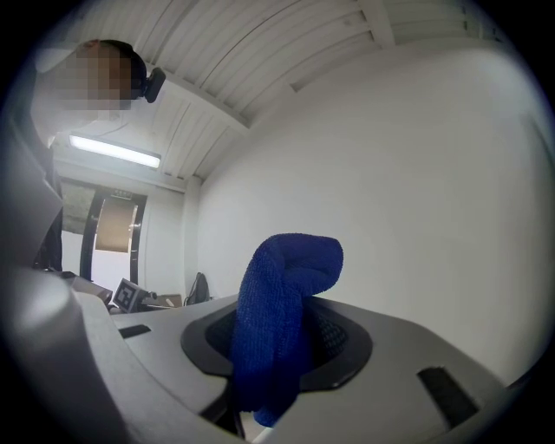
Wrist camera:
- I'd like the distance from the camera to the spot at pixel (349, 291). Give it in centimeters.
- Approximately 40.2 centimeters.
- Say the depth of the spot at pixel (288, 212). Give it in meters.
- Approximately 0.674 meters.
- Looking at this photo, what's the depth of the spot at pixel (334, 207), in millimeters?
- 520 millimeters, roughly.
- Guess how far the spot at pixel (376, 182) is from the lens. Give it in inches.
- The camera is 16.9 inches from the spot at pixel (376, 182).
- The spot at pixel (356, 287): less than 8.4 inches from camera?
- No
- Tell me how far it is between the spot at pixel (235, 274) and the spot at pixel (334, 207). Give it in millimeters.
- About 764 millimeters.
